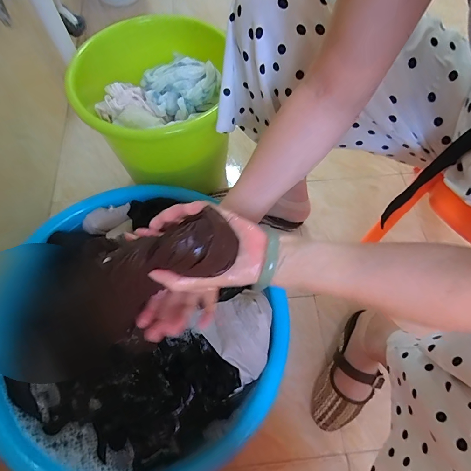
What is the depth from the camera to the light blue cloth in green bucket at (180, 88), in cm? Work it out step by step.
Edge pixels: (140, 85), (220, 85)
Actual size across the line of sight ≈ 16.3 cm
Size in the image = 220 − 140 = 80 px
Focal length ≈ 310 px
Distance from the camera = focal length × actual size / size in the image = 310 × 16.3 / 80 = 63.2 cm
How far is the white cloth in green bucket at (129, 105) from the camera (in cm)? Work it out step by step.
Edge pixels: (94, 105), (165, 124)
Actual size across the line of sight ≈ 14.9 cm
Size in the image = √((165 − 94)² + (124 − 105)²) = 73 px
Distance from the camera = focal length × actual size / size in the image = 310 × 14.9 / 73 = 63.3 cm
